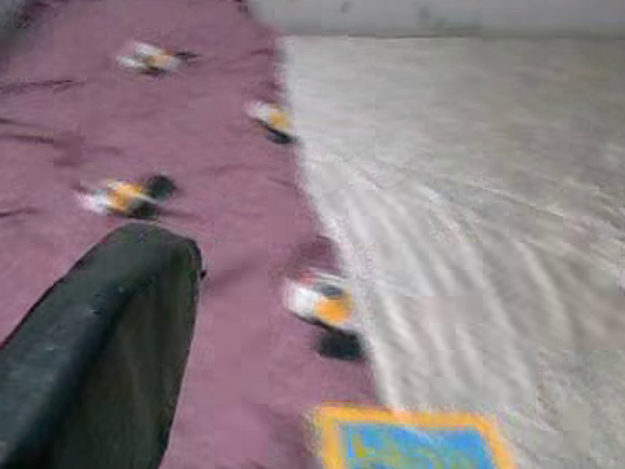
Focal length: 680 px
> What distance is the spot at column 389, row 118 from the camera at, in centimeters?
112.5 cm
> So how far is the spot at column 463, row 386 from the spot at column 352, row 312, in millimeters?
134 mm
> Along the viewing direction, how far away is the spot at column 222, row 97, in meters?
1.077 m
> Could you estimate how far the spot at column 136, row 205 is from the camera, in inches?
33.0 in
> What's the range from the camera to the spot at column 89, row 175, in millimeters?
896 mm
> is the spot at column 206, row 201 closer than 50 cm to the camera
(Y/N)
N
